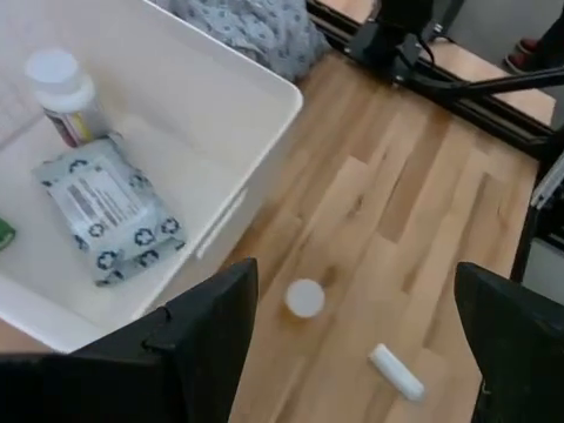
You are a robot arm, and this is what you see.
Is the target, the small white tube at pixel 389,364, left or right of where the fingers are?
Right, judging by the image.
Tell me whether the hand should shift up or down, as the wrist camera sees it, to point at the small white tube at pixel 389,364.
Needs to go down.
What distance along the pointing axis separates the jaws from the small white tube at pixel 389,364? Round it.
Still 0.29 metres.
